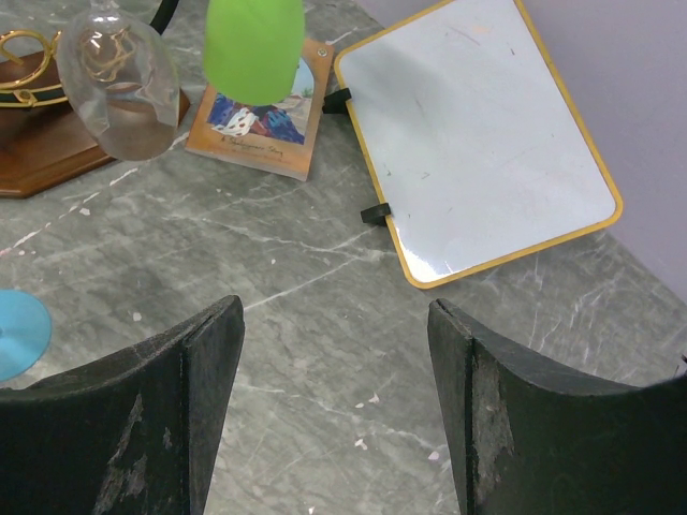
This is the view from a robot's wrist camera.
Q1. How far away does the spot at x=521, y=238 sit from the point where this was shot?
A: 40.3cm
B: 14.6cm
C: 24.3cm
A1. A

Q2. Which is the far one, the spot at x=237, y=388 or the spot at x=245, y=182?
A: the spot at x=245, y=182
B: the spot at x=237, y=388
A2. A

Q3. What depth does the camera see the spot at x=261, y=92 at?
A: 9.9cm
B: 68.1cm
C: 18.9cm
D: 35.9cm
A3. D

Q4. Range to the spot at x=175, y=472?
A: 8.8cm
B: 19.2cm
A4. A

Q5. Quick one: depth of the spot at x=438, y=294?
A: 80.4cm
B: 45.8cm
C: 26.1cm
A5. B

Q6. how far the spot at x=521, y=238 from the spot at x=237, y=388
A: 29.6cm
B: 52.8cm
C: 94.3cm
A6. A

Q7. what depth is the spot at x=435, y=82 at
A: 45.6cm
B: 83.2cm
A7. A

